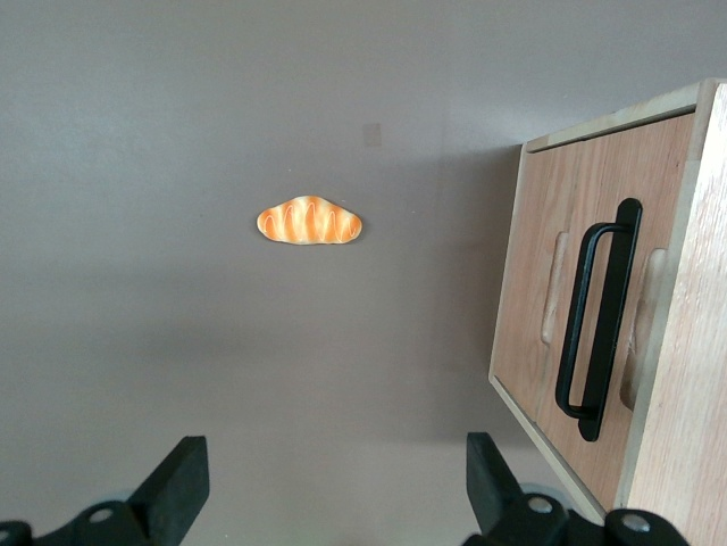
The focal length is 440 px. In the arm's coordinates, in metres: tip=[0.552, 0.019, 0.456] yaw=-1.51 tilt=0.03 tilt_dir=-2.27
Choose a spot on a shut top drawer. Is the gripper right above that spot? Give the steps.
Shut top drawer: at (574, 308)
Where the gripper would land: (348, 254)
Error right in the picture ≈ 0.191 m
Error up in the picture ≈ -0.013 m
Picture right, in the arm's axes = (cos(yaw), sin(yaw)) = (cos(-1.51), sin(-1.51)) = (0.061, -0.998)
Picture up, in the arm's axes = (-sin(yaw), cos(yaw)) = (0.998, 0.061)
Move = error right × picture right + error up × picture up = 0.191 × (0.061, -0.998) + (-0.013) × (0.998, 0.061) = (-0.001, -0.191) m
New position = tip + move = (0.552, 0.019) + (-0.001, -0.191) = (0.551, -0.172) m
Length of the move = √((-0.001)² + (-0.191)²) = 0.191 m
Lined up (within 0.02 m)? 0.191 ≥ 0.02, so no
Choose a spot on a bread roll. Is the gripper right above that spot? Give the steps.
Bread roll: at (309, 222)
Where the gripper would land: (348, 254)
Error right in the picture ≈ -0.048 m
Error up in the picture ≈ 0.048 m
Picture right, in the arm's axes = (cos(yaw), sin(yaw)) = (cos(-1.51), sin(-1.51)) = (0.061, -0.998)
Picture up, in the arm's axes = (-sin(yaw), cos(yaw)) = (0.998, 0.061)
Move = error right × picture right + error up × picture up = -0.048 × (0.061, -0.998) + 0.048 × (0.998, 0.061) = (0.045, 0.051) m
New position = tip + move = (0.552, 0.019) + (0.045, 0.051) = (0.597, 0.070) m
Length of the move = √(0.045² + 0.051²) = 0.068 m
Lined up (within 0.02 m)? 0.068 ≥ 0.02, so no
